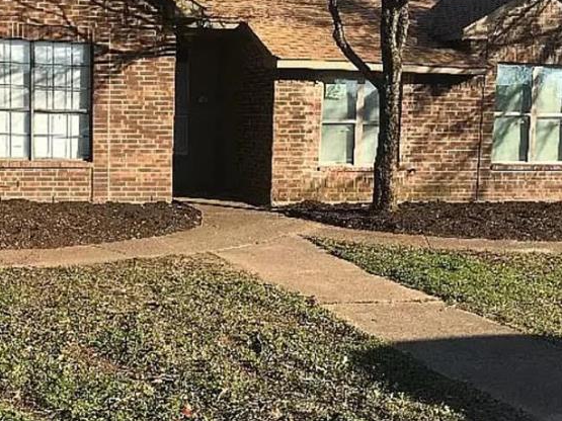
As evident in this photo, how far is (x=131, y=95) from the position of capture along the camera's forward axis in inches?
553

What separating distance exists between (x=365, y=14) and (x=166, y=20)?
209 inches

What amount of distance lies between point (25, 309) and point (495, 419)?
12.6ft

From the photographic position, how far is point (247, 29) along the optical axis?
15.6 metres

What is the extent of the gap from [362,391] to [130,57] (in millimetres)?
9397

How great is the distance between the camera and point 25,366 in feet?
19.0

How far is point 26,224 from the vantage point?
38.1 ft

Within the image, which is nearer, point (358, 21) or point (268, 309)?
point (268, 309)

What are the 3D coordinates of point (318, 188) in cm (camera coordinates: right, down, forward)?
(62, -37, 1567)

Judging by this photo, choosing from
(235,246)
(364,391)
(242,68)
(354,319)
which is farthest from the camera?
(242,68)

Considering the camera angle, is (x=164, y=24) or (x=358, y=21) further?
(x=358, y=21)

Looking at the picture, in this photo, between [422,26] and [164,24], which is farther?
[422,26]

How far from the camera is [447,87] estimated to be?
54.7ft

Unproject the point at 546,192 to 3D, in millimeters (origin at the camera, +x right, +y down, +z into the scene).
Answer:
(4923, -328, 17800)

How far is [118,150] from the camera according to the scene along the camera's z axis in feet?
46.2

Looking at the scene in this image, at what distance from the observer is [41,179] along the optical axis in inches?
538

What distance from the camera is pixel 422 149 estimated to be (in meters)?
16.6

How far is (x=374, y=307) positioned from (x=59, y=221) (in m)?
5.34

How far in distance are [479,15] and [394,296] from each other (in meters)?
9.91

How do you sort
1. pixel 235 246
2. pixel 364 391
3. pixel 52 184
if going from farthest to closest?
pixel 52 184 > pixel 235 246 > pixel 364 391

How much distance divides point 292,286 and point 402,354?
241 centimetres

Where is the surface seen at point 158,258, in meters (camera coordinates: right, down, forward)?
(-1.35, 0.53, 10.12)

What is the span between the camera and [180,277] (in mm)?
9018
